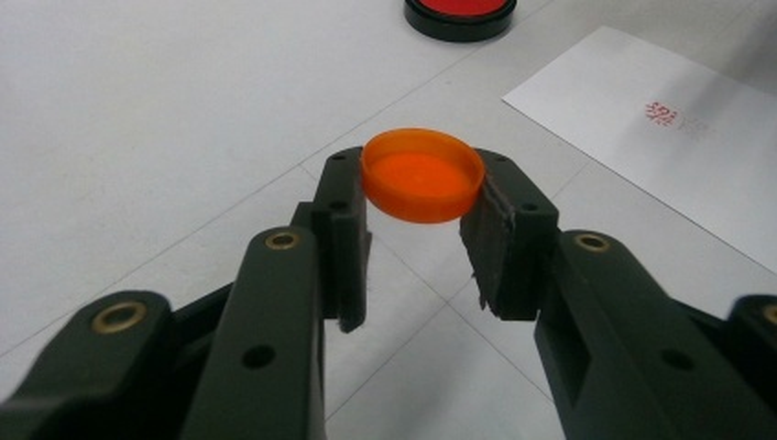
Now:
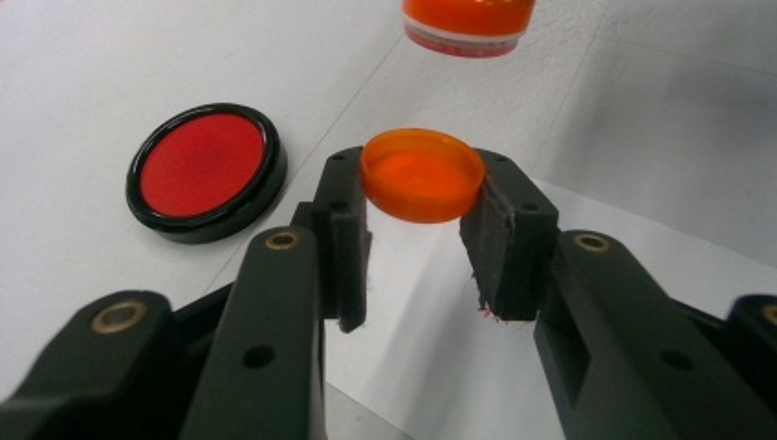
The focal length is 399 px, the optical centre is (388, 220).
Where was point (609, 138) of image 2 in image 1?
[756, 55]
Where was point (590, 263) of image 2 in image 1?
on the gripper
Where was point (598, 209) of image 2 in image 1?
[739, 89]
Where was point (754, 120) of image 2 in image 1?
out of view
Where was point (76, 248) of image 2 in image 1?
[355, 24]
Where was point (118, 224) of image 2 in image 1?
[385, 19]
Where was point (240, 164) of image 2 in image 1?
[489, 0]
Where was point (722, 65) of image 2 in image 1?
out of view
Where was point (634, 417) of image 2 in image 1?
on the gripper
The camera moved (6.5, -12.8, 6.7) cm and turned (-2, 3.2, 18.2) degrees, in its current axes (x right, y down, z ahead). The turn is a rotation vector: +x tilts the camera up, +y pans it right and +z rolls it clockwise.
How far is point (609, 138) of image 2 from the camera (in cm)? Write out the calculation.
Match in image 1: (756, 55)
Lens distortion: small
Corrected for the turn = (756, 55) rotated by (2, -3.2, -18.2) degrees = (655, -55)
Parallax in y = -55 - 138 = -193 px
Pixels from centre = -55 - 220 = -275 px
Depth = (focal length * move down - pixels from centre * move ahead) / parallax = (399 * (-12.8) - (-275) * 6.7) / (-193) = (-5107.2 - (-1842.5)) / (-193) = -3264.7 / (-193) = 16.9 cm
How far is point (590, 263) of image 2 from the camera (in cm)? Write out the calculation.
Match in image 1: it moves with the camera, so can't triangulate
Depth by eye: about 6.2 cm
